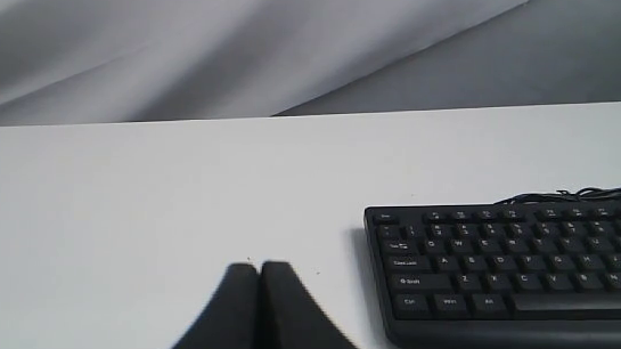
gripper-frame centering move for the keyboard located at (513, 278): 6.7 in right, 4.9 in down.
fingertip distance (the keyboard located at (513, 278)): 12.2 in.
